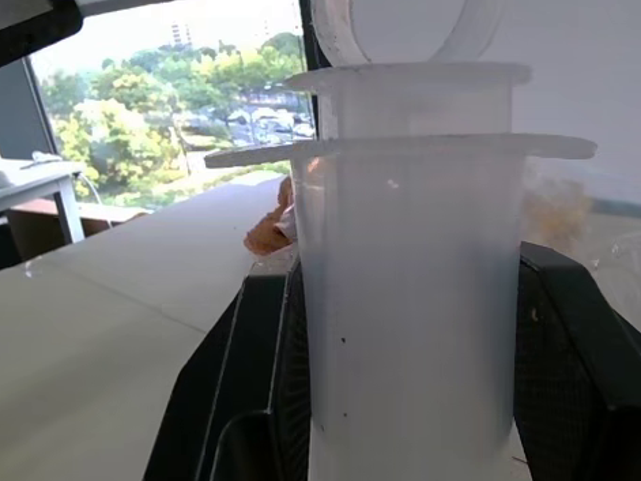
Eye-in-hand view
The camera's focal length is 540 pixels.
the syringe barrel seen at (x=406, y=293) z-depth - 77 millimetres
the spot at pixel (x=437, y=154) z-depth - 72 millimetres
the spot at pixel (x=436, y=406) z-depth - 80 millimetres
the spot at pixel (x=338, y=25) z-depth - 82 millimetres
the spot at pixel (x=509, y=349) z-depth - 81 millimetres
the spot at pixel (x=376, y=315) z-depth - 79 millimetres
